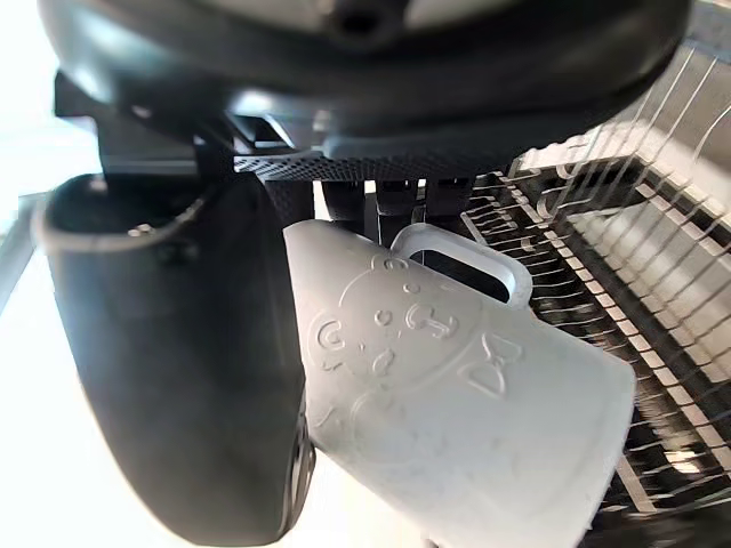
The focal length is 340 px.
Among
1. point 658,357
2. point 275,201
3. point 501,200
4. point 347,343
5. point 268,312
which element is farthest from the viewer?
point 501,200

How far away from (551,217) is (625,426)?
0.534 m

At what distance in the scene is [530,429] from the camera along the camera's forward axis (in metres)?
0.070

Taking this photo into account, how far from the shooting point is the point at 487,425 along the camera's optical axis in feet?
0.235

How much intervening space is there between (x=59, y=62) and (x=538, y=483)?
10.2 centimetres

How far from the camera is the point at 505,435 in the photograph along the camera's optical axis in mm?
70

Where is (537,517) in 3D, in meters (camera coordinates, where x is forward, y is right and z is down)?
(0.063, 0.031, 0.044)

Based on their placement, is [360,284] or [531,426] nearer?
[531,426]

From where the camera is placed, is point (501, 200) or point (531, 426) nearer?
point (531, 426)

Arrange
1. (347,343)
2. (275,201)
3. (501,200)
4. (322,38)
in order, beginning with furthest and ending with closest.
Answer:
(501,200) → (275,201) → (347,343) → (322,38)

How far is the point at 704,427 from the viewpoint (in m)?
0.331

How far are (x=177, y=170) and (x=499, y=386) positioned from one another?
73 mm

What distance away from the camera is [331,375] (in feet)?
0.269

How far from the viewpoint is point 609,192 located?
0.580 m

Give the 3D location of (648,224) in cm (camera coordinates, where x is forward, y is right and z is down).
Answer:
(52.6, 42.6, -8.4)

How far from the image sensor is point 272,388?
0.203ft

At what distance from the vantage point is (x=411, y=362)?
0.080 metres

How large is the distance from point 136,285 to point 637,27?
0.070 metres

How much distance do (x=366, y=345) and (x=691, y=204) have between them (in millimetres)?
720

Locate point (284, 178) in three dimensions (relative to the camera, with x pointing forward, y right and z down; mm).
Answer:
(98, -24, -28)

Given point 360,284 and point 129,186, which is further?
point 360,284

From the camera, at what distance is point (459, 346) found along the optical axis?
0.081m

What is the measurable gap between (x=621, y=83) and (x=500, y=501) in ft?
0.236
